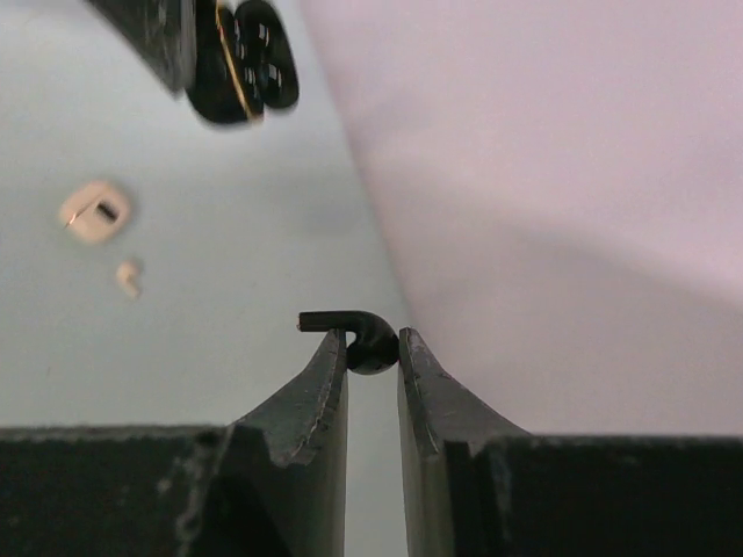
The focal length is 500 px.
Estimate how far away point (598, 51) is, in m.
0.539
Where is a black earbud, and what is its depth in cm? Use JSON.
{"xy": [374, 348], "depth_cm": 14.1}
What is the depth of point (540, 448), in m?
0.034
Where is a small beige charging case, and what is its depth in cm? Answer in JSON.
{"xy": [94, 214], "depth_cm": 41.6}
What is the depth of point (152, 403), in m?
0.427
